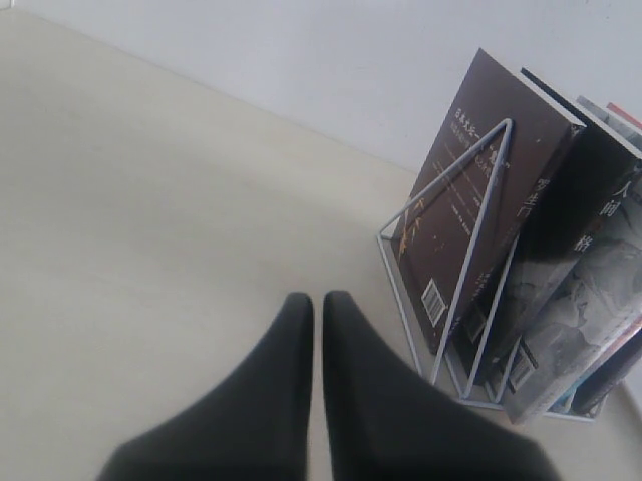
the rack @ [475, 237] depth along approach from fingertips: 9.5 in.
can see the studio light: No.
